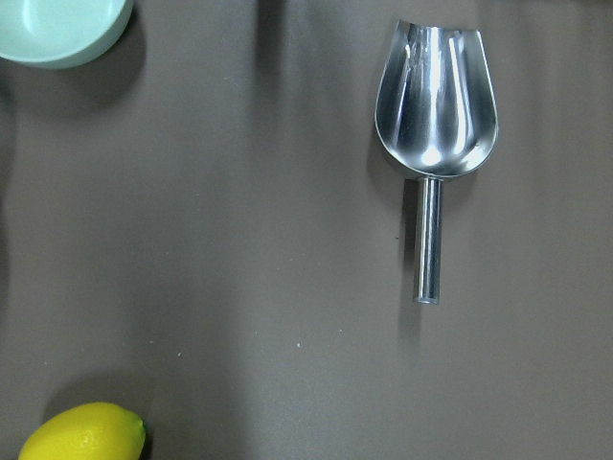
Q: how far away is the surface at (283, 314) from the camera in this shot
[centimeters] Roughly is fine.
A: It's about 37 cm away.
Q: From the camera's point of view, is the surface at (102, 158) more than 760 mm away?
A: no
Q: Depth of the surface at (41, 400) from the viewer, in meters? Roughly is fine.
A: Looks like 0.35 m.
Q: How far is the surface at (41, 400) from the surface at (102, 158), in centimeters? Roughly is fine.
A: Roughly 20 cm.
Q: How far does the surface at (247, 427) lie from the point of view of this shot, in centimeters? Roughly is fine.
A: It's 36 cm away.
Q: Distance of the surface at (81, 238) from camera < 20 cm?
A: no
